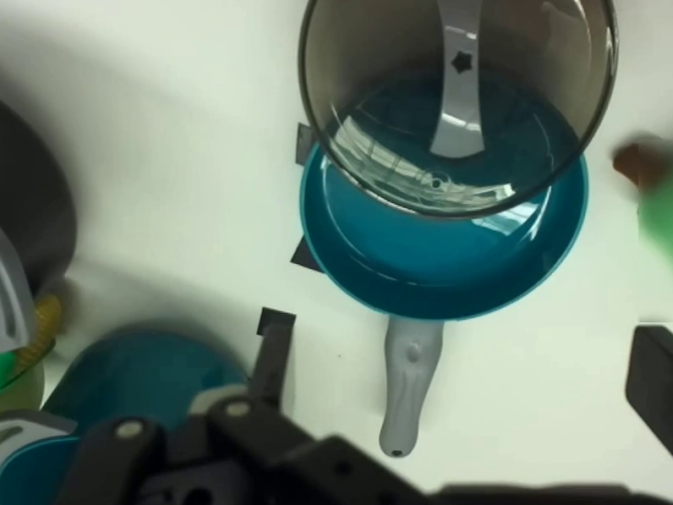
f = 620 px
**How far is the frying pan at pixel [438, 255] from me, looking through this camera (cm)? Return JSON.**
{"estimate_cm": 28.2}

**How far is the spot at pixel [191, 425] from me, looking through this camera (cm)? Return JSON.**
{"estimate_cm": 11.9}

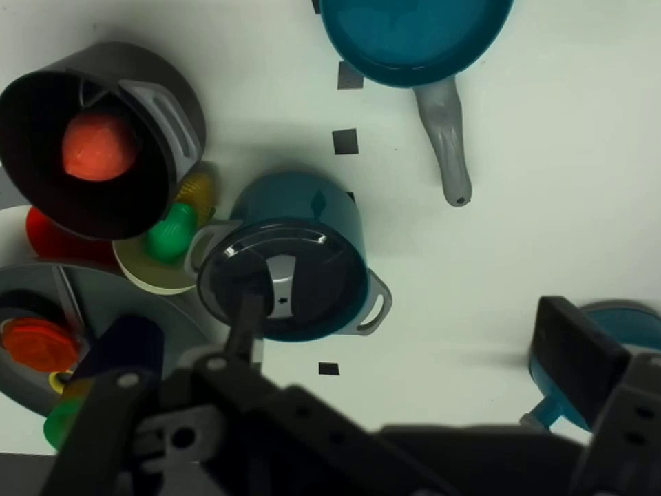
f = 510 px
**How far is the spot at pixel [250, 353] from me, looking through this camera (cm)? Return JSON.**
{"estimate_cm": 12.6}

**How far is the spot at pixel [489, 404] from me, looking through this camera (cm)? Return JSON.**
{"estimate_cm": 55.0}

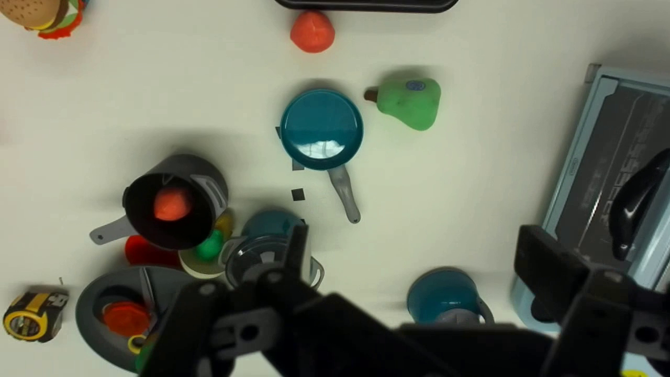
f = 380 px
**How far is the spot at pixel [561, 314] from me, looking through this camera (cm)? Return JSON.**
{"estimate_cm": 13.0}

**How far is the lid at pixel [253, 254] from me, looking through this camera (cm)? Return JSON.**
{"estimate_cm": 51.4}

